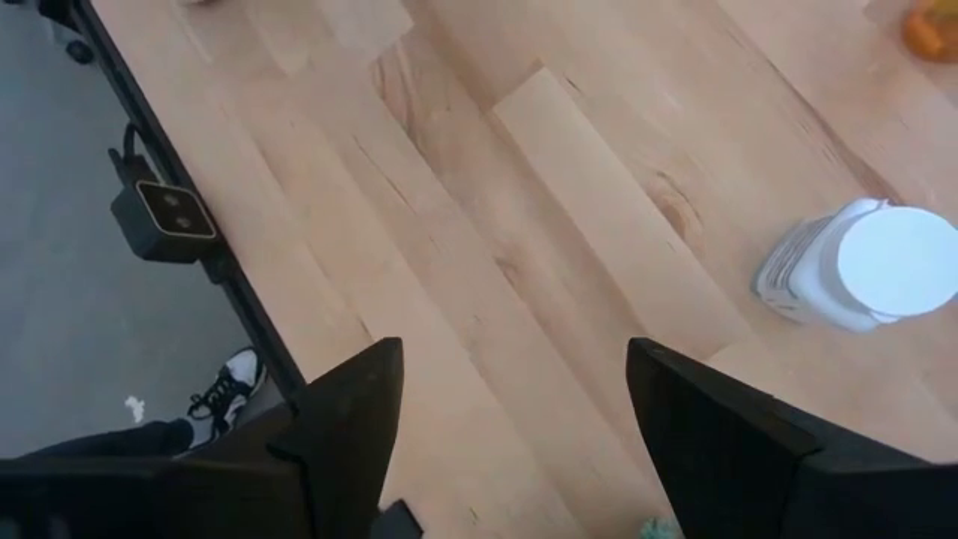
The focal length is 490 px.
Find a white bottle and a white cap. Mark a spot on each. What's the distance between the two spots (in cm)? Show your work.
White bottle: at (859, 270), depth ~ 17.3 cm
White cap: at (900, 244), depth ~ 17.0 cm
Offset in the image plane ~ 1.5 cm
Depth offset = 17.3 - 17.0 = 0.3 cm
Distance = sqrt(offset in the image plane**2 + depth offset**2) = sqrt(1.5**2 + 0.3**2) = 1.5 cm
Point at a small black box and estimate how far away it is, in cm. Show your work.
Location: (160, 214)
Opposite edges: (143, 181), (186, 262)
Span in pixels = sqrt((186 - 143)**2 + (262 - 181)**2) = 92 px
Physical span ~ 5.7 cm
Distance = focal length * physical span / span in pixels = 490 * 5.7 / 92 = 30.4 cm
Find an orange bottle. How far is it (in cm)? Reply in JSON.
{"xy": [930, 30], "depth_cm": 23.1}
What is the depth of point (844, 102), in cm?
25.1
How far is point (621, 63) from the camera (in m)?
0.281
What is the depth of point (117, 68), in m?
0.386
